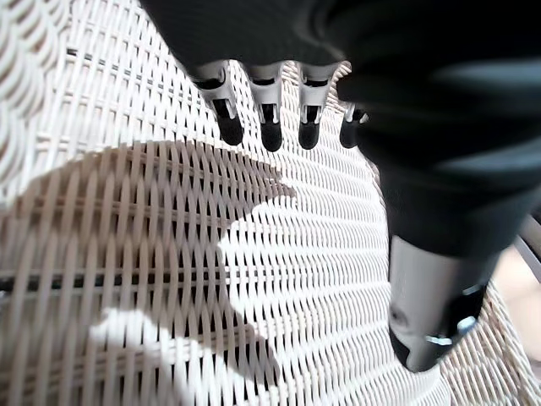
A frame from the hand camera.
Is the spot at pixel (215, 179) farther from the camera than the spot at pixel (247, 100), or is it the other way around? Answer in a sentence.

I think the spot at pixel (247, 100).

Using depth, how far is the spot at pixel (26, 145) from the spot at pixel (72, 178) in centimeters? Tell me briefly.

approx 1.8 centimeters

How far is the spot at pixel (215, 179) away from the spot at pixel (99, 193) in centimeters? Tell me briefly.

Around 6.0 centimeters.

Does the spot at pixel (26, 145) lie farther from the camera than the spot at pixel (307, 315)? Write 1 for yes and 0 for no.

0

